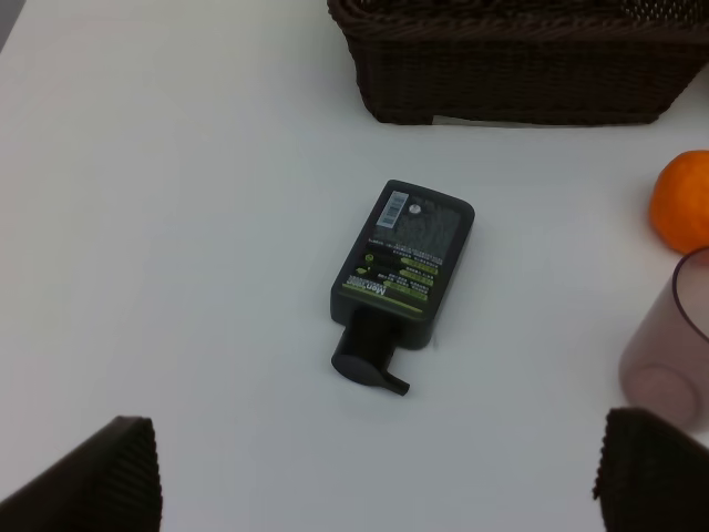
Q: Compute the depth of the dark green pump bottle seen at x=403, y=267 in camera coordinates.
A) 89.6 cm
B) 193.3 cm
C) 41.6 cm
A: C
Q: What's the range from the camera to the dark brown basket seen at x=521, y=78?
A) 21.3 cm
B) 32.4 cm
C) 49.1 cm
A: C
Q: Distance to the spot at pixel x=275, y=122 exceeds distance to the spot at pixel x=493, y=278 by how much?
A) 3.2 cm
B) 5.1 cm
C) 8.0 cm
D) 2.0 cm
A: C
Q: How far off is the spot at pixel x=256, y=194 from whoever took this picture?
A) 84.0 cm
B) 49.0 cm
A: B
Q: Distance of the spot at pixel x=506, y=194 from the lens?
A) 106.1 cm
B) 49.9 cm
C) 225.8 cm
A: B
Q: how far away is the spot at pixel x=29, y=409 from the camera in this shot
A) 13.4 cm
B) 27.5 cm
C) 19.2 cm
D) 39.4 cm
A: D
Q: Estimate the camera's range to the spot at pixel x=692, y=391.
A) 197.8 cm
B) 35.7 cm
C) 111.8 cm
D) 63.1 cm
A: B
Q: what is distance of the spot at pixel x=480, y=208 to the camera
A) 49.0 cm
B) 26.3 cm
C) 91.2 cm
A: A
